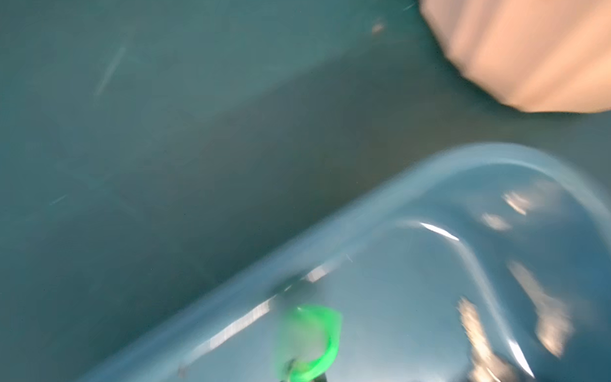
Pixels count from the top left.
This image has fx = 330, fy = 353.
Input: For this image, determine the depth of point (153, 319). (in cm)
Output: 14.4 cm
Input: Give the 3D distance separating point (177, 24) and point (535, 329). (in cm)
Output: 21.2 cm
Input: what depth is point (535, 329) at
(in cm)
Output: 14.7 cm
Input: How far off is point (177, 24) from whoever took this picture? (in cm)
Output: 16.2 cm
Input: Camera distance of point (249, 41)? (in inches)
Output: 6.5 in
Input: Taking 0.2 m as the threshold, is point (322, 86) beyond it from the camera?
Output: no
